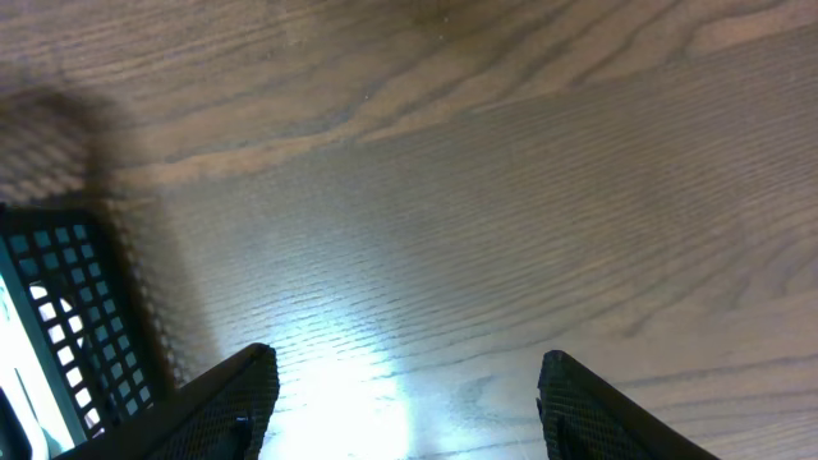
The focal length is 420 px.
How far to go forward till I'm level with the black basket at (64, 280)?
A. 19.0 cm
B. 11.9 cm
B. 11.9 cm
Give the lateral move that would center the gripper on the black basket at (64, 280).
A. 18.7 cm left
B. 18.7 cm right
A. 18.7 cm left
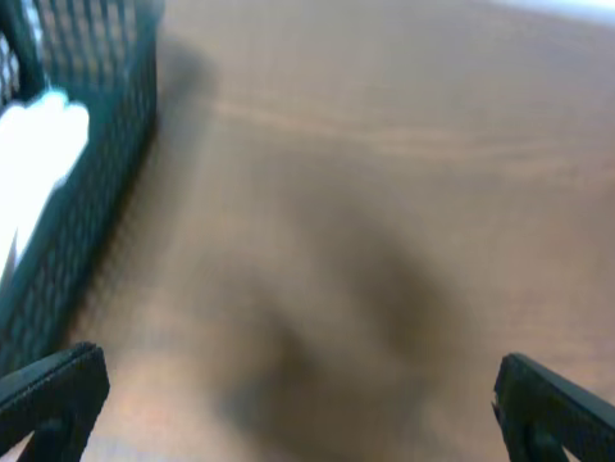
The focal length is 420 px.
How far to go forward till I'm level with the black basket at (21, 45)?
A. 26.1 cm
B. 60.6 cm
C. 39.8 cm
A. 26.1 cm
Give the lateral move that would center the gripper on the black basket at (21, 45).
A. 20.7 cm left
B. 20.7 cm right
A. 20.7 cm left
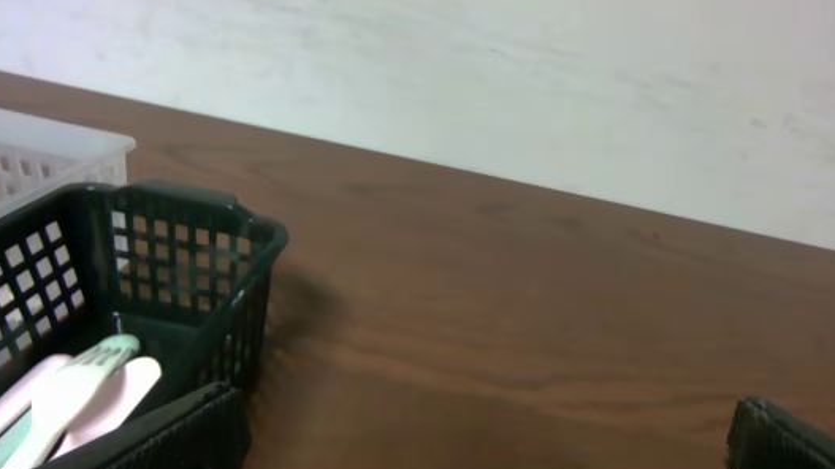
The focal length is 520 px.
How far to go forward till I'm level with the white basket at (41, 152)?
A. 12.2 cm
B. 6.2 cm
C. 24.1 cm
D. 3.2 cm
C. 24.1 cm
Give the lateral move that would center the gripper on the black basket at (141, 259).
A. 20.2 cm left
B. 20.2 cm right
A. 20.2 cm left
